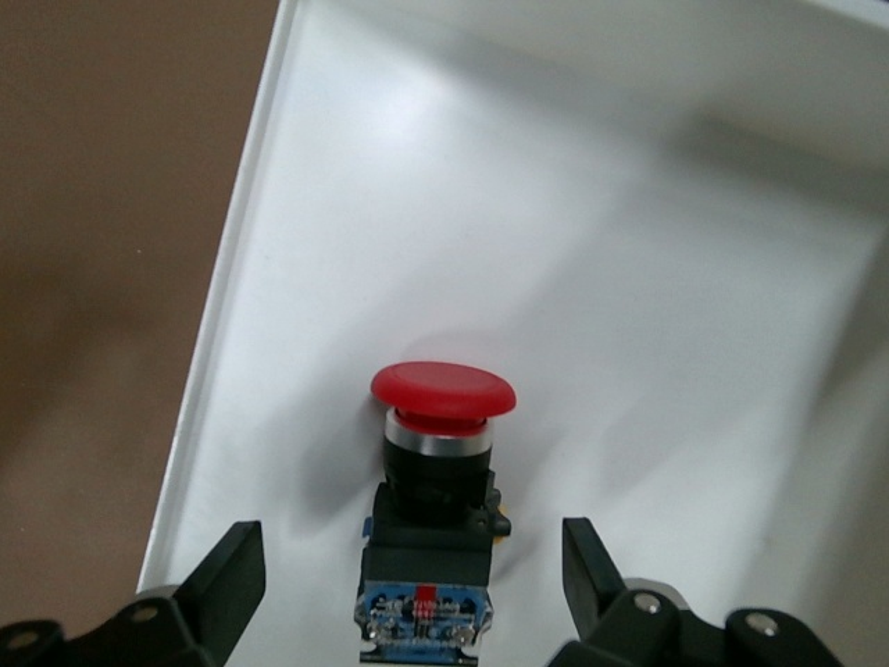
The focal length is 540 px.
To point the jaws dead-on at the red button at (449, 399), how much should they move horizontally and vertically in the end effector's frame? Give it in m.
Right 0.012 meters; up 0.036 meters
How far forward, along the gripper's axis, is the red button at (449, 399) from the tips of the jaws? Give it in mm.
24 millimeters
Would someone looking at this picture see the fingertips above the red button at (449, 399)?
No
